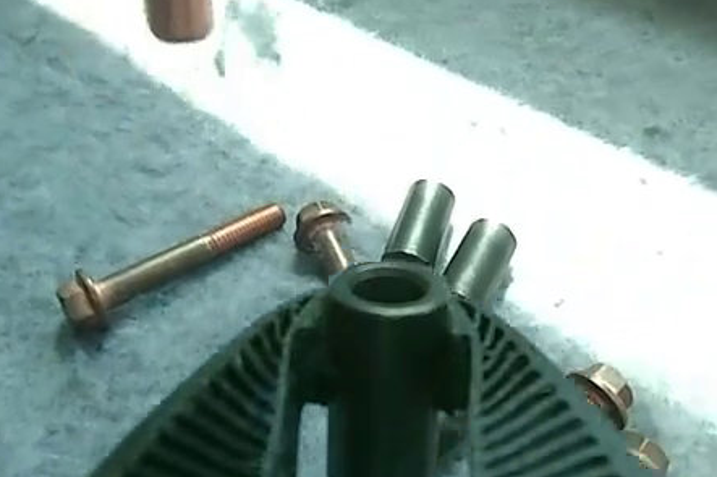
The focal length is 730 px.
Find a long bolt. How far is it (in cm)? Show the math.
Pixel: (172, 259)
Edge pixels: (63, 308), (251, 243)
Size in the image = sqrt((251 - 63)^2 + (308 - 243)^2) = 199 px
True size ≈ 6.1 cm
Distance from the camera = focal length * true size / size in the image = 730 * 6.1 / 199 = 22.4 cm
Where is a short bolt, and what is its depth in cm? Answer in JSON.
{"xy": [322, 228], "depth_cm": 24.3}
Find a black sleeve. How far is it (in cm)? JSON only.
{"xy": [382, 405], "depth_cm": 11.4}
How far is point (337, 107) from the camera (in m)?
0.30
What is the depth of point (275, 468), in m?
0.09
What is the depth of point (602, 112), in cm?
31.2
